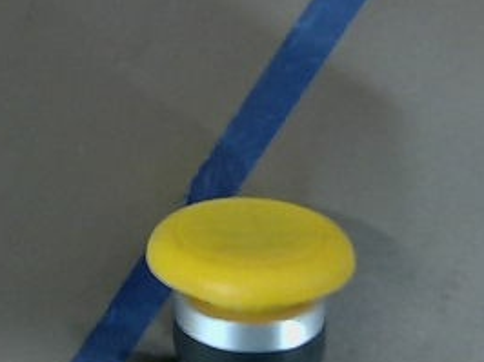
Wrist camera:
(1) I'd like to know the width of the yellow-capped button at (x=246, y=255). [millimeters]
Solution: Probably around 38 millimeters.
